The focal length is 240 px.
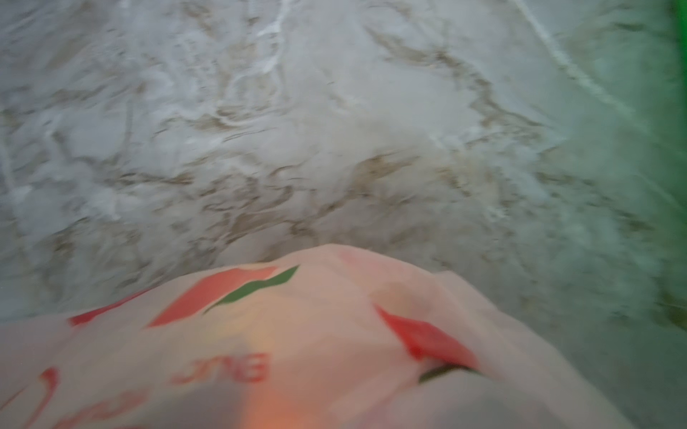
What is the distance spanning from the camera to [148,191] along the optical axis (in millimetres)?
233

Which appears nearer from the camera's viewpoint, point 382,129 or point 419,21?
point 382,129

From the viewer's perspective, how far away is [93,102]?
26.5 centimetres

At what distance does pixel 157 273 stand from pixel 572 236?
0.342 metres

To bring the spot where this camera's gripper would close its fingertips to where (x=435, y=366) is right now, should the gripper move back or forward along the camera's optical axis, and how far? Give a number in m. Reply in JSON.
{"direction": "back", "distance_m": 0.017}

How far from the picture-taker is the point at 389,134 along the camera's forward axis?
0.720 feet

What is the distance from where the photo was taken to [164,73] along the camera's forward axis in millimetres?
263

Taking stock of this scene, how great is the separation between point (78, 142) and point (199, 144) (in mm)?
139

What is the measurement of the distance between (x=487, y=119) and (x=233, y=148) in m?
0.235

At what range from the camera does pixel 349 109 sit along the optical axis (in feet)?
0.752

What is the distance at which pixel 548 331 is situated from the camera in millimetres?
172

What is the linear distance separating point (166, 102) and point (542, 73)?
1.208ft

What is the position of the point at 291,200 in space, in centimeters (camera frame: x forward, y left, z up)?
(21.5, 4.2, 1.0)

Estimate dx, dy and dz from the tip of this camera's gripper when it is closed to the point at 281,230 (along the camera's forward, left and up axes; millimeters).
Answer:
(116, 48, 36)

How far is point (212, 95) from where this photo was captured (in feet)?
0.820

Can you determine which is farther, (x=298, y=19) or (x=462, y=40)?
(x=298, y=19)

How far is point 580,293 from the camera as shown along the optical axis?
0.175m

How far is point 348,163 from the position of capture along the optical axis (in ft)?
0.713

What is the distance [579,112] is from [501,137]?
6.8 cm

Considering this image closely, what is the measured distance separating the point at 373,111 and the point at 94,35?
34.9cm

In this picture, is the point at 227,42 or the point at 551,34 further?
the point at 227,42

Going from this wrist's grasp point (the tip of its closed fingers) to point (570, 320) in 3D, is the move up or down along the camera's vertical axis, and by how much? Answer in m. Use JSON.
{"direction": "down", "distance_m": 0.022}

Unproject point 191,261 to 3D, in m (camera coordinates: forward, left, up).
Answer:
(0.213, 0.130, -0.041)

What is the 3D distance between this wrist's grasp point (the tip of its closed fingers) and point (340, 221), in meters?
0.120

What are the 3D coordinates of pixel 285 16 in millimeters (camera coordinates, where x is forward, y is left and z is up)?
(263, 57, 200)
